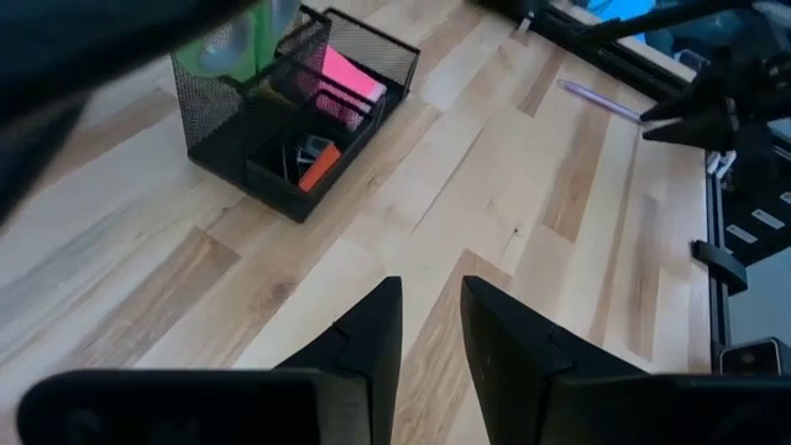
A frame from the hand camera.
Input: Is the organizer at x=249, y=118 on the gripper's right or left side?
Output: left
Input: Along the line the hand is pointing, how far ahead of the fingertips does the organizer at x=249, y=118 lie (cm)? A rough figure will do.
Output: 18
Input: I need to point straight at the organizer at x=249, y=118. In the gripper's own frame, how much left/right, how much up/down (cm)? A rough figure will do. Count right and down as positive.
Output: [-11, -3]
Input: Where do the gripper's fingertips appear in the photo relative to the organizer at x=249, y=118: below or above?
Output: below
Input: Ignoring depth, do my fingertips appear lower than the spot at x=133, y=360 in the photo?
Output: no
